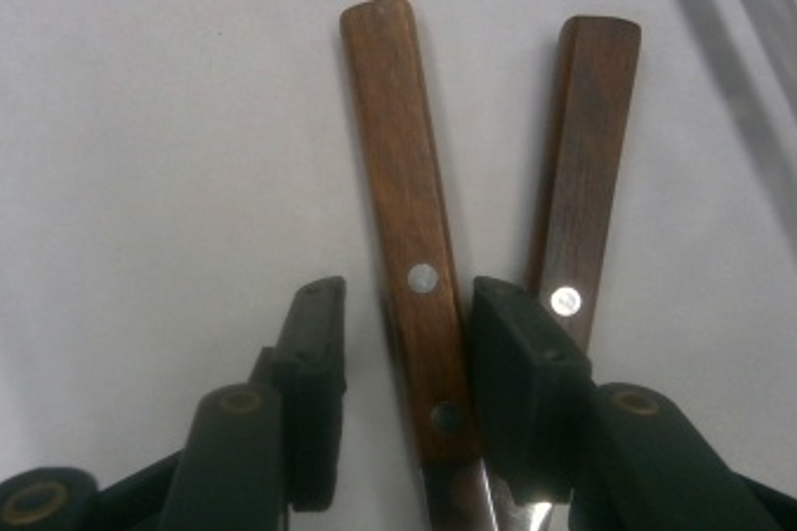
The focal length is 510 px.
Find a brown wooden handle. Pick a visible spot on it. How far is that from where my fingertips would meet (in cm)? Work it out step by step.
Where the fingertips would meet: at (402, 323), depth ~ 11.2 cm
Brown wooden handle: at (378, 22), depth ~ 10.9 cm
Ahead = object depth - fingertip depth = 10.9 - 11.2 = -0.3 cm
Right of the fingertips ~ -0.5 cm
Down from the fingertips ~ -6.4 cm
Straight-line distance = sqrt(ahead**2 + right**2 + down**2) = sqrt((-0.3)**2 + (-0.5)**2 + (-6.4)**2) = 6.4 cm
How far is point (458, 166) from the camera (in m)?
0.115
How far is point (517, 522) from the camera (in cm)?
9.0
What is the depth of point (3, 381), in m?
0.117
